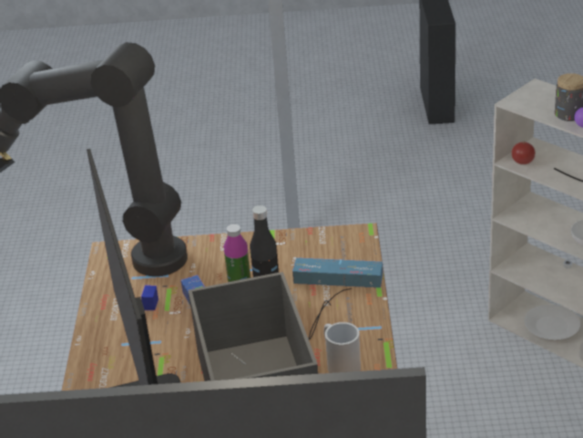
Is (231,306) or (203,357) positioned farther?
(231,306)

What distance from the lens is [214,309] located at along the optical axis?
2439mm

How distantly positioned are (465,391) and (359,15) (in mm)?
2745

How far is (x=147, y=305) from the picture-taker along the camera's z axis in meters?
2.625

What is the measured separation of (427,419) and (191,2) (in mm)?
3072

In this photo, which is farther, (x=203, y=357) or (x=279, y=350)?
(x=279, y=350)

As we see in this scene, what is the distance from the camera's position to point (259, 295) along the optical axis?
2.444 meters

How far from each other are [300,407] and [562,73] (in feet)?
11.843

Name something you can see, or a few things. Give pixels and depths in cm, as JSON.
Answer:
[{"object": "mug", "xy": [342, 348], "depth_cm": 235.4}, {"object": "box", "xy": [338, 272], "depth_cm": 264.2}]

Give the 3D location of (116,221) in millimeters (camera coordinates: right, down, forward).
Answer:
(-662, 9, 4435)

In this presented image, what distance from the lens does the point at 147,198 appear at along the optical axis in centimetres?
264.4

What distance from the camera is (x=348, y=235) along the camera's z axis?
2820 millimetres

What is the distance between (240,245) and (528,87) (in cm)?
123.3

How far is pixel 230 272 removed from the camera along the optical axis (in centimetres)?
264.7

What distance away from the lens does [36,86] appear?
2.623 metres

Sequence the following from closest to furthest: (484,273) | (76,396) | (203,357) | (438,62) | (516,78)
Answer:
(76,396)
(203,357)
(484,273)
(438,62)
(516,78)

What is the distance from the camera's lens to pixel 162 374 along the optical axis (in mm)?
2437

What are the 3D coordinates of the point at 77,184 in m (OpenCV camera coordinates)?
(-0.850, -0.136, 4.671)
